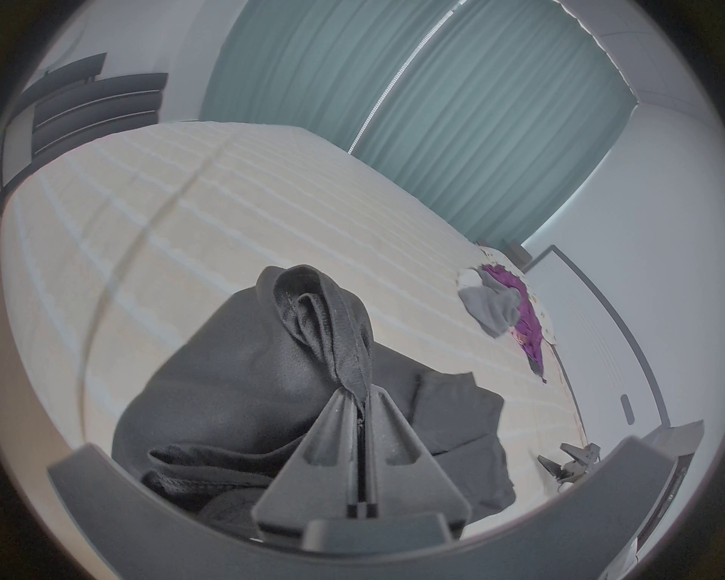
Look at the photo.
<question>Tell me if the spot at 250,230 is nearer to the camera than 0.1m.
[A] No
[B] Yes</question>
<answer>A</answer>
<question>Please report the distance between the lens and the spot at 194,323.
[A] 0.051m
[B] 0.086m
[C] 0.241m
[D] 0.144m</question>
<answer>D</answer>
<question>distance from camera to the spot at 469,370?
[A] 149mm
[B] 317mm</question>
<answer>B</answer>
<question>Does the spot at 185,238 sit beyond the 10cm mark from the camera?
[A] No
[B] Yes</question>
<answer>B</answer>
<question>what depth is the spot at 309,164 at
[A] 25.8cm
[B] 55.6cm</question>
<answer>B</answer>
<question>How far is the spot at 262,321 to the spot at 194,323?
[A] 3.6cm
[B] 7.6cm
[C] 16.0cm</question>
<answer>B</answer>
